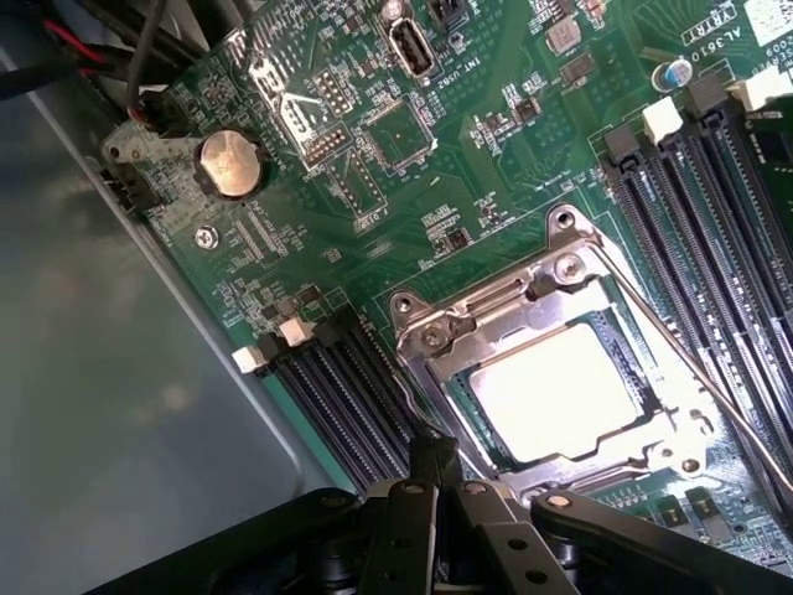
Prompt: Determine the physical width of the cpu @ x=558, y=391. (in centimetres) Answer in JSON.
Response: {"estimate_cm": 4.2}

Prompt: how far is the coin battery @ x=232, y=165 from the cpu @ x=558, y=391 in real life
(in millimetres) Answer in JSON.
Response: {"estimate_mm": 123}

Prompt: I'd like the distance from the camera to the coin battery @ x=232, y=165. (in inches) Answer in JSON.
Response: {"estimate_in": 5.9}

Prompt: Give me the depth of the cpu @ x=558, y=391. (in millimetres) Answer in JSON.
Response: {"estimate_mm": 153}

